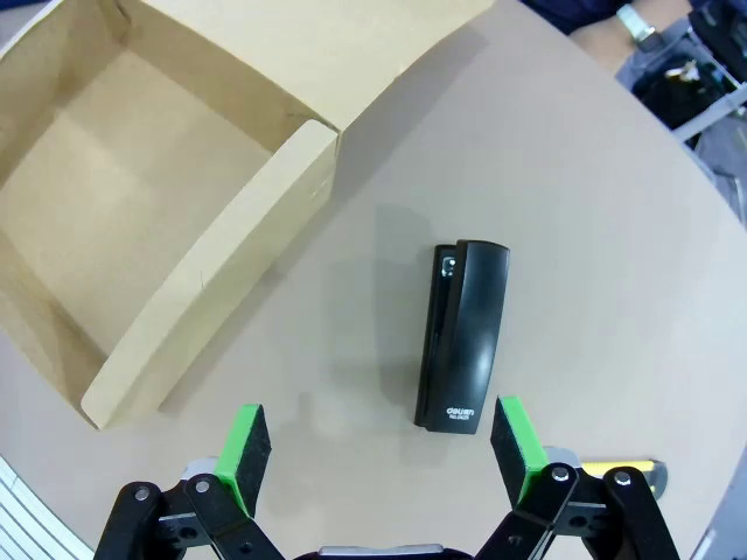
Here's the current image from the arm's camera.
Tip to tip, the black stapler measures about 0.109m.
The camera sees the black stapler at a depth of 0.227m.
